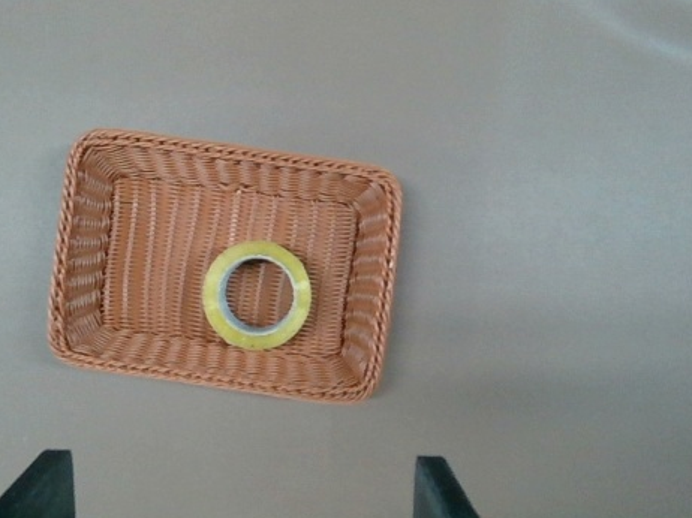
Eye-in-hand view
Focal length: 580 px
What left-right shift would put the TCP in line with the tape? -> Left: 38 millimeters.
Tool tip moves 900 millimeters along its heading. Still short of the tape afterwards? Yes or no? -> No.
